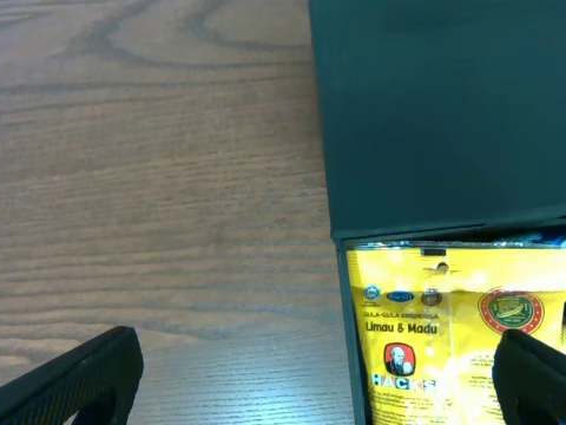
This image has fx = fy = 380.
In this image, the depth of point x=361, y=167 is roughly 22 cm.
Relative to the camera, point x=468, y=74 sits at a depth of 25 cm.
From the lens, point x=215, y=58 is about 31 cm away.
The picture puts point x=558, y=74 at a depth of 23 cm.
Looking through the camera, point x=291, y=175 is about 29 cm away.
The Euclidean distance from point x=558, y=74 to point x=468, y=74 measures 6 cm.
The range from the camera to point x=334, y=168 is 22 cm.
